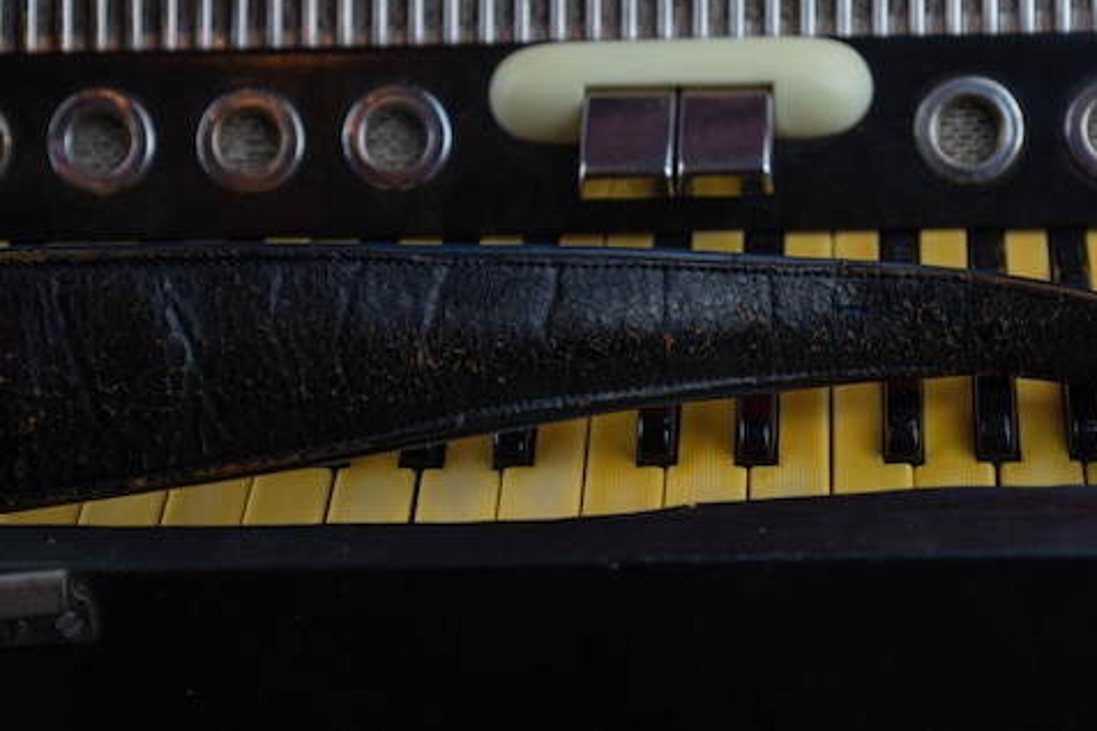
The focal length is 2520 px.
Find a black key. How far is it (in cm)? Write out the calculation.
Pixel: (994, 386)
Opposite edges: (985, 229), (999, 462)
Span in the image = √((999 − 985)² + (462 − 229)²) = 233 px
Actual span ≈ 5.6 cm
Distance = focal length × actual span ÷ span in the image = 2520 × 5.6 ÷ 233 = 60.6 cm
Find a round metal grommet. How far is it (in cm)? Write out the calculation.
Pixel: (969, 130)
Opposite edges: (913, 123), (1024, 137)
Span in the image = √((1024 − 913)² + (137 − 123)²) = 112 px
Actual span ≈ 2.9 cm
Distance = focal length × actual span ÷ span in the image = 2520 × 2.9 ÷ 112 = 65.2 cm
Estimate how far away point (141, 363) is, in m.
0.574
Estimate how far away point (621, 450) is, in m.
0.613
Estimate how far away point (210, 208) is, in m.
0.662
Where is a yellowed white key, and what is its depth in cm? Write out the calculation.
Pixel: (549, 460)
Opposite edges: (535, 520), (598, 236)
Span in the image = √((598 − 535)² + (520 − 236)²) = 291 px
Actual span ≈ 7.0 cm
Distance = focal length × actual span ÷ span in the image = 2520 × 7.0 ÷ 291 = 60.6 cm
